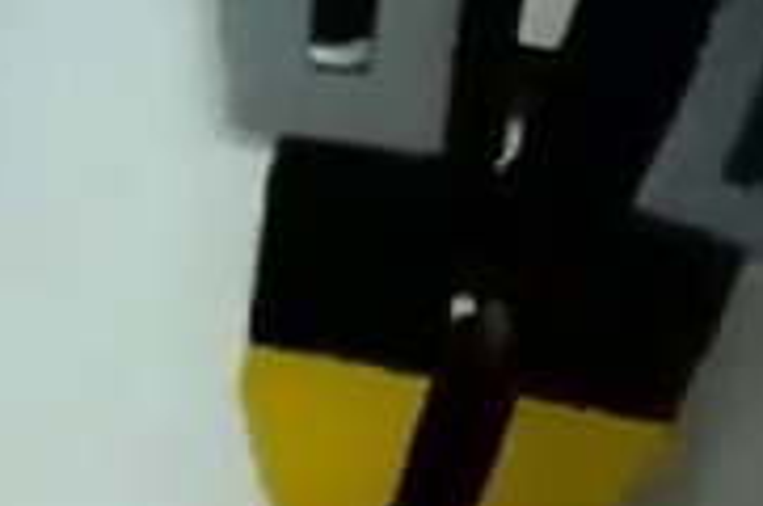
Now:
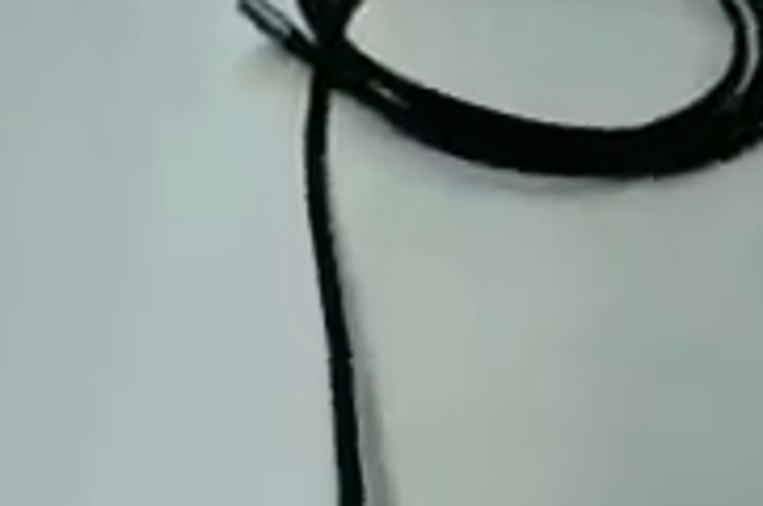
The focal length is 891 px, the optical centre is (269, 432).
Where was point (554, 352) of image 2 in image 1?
out of view
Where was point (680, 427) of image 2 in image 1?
out of view
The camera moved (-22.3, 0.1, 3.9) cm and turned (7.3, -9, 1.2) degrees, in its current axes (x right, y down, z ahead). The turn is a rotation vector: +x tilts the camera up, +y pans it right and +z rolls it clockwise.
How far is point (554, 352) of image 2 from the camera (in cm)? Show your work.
Same point in image 1: out of view, so can't triangulate
Depth ≈ 17.8 cm
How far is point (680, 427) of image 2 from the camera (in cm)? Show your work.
Same point in image 1: out of view, so can't triangulate
Depth ≈ 16.4 cm
